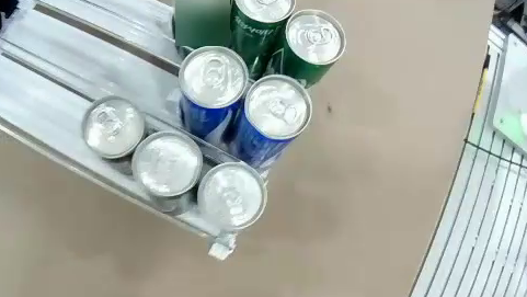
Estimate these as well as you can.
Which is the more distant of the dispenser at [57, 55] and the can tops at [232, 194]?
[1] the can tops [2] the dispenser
2
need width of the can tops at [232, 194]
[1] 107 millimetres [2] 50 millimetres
2
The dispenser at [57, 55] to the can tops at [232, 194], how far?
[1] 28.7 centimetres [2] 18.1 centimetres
1
